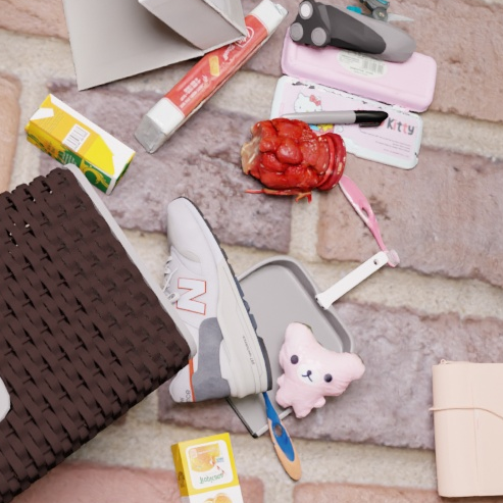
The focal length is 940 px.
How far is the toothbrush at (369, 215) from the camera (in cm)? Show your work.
Edge pixels: (342, 175), (398, 264)
Physical size parallel to the image plane ≈ 13.0 cm
Size in the image = sqrt((398 - 342)^2 + (264 - 175)^2) = 105 px
Depth = focal length * physical size / size in the image = 940 * 13.0 / 105 = 116.4 cm
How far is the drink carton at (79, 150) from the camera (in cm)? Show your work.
Edge pixels: (33, 113), (122, 174)
Physical size parallel to the image plane ≈ 12.3 cm
Size in the image = sqrt((122 - 33)^2 + (174 - 113)^2) = 108 px
Depth = focal length * physical size / size in the image = 940 * 12.3 / 108 = 107.1 cm
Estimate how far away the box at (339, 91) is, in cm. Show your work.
Edge pixels: (274, 91), (423, 124)
Physical size parallel to the image plane ≈ 19.1 cm
Size in the image = sqrt((423 - 274)^2 + (124 - 91)^2) = 153 px
Depth = focal length * physical size / size in the image = 940 * 19.1 / 153 = 117.3 cm
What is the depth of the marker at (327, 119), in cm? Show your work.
Edge pixels: (279, 117), (387, 117)
Physical size parallel to the image plane ≈ 13.3 cm
Size in the image = 387 - 279 = 108 px
Depth = focal length * physical size / size in the image = 940 * 13.3 / 108 = 115.8 cm
